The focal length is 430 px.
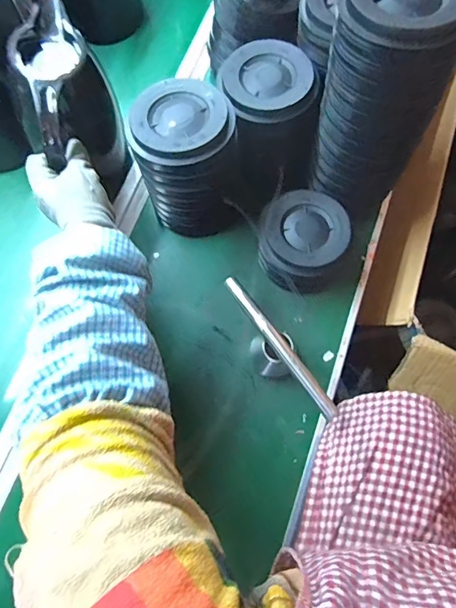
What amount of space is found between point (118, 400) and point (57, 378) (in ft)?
0.16

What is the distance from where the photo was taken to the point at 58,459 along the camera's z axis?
28.5cm

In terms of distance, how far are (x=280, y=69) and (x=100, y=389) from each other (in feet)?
1.42

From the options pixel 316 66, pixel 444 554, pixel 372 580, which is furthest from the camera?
pixel 316 66

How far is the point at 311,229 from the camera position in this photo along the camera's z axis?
1.796 feet

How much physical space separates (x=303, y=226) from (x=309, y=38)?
0.23 metres

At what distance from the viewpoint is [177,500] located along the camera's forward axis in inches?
10.57

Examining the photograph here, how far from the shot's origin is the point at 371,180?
1.845 ft

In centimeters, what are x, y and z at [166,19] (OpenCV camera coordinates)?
(-10.7, -49.7, 74.4)

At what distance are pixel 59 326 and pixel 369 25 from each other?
1.242ft

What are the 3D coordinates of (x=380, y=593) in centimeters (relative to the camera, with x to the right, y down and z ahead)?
(10.0, 19.1, 28.0)

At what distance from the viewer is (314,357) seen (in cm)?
56.4

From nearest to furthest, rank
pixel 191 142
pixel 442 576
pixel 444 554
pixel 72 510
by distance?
1. pixel 72 510
2. pixel 442 576
3. pixel 444 554
4. pixel 191 142

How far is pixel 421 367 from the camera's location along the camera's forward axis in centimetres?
62.4

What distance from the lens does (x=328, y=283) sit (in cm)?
58.8

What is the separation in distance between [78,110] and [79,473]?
40.7 centimetres

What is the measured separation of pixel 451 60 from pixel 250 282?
327mm

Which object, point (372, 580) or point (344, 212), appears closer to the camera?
point (372, 580)

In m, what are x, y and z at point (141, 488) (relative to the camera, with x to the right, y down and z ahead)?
(-0.052, 0.112, 0.258)

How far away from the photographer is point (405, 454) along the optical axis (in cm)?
45.2

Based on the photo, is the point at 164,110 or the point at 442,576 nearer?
the point at 442,576

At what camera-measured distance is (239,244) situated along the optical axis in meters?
0.60
